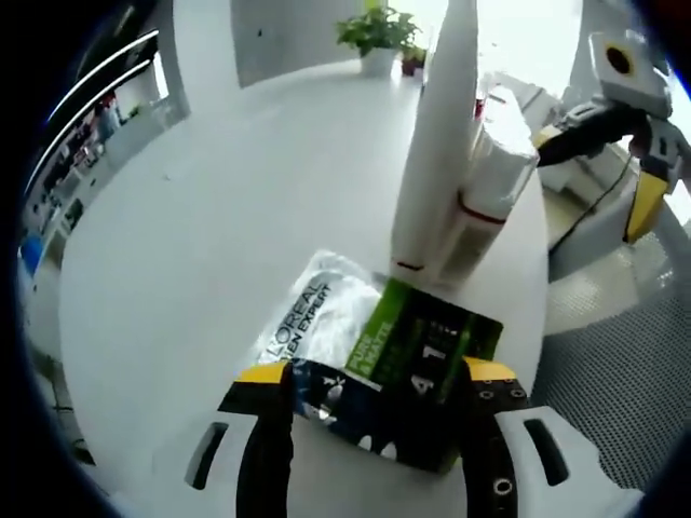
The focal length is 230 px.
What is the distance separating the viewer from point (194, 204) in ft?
0.75

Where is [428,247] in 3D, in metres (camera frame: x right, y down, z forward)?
(0.034, -0.010, 0.126)

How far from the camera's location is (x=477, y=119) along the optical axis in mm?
90

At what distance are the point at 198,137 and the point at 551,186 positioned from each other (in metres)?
2.37

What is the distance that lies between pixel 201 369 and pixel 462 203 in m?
0.21

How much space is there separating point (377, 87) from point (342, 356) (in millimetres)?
694

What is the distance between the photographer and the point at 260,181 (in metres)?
0.25

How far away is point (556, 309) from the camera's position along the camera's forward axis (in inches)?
6.33

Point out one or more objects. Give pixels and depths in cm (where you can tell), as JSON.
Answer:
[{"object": "round white table", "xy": [206, 217], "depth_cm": 21.4}, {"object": "red band", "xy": [482, 216]}, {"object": "tall white tube", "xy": [437, 139], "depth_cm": 7.0}, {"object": "potted plant", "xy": [377, 26]}]

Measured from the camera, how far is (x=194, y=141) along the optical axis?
35.7 cm

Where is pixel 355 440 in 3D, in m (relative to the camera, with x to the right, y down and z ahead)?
(-0.007, 0.107, 0.111)

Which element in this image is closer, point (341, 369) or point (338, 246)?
point (341, 369)

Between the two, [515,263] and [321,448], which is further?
[515,263]

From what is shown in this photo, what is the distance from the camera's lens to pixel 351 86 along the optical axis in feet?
1.73

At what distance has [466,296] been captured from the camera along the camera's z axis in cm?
16.9

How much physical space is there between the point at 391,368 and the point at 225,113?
730 mm

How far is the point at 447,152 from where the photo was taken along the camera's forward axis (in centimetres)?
7.4

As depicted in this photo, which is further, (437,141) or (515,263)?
(515,263)
